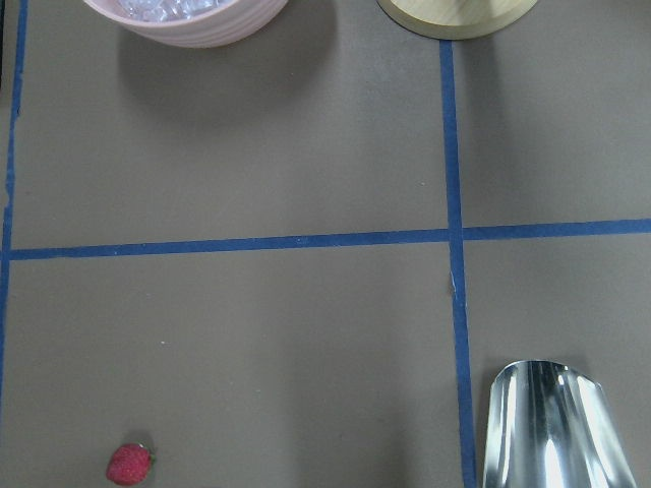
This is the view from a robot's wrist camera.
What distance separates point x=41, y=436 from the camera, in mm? 405mm
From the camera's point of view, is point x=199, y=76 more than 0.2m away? yep
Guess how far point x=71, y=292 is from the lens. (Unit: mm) 415mm
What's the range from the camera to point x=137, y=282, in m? 0.40m
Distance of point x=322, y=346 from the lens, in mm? 370mm
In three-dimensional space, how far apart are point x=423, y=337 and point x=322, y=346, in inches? 3in
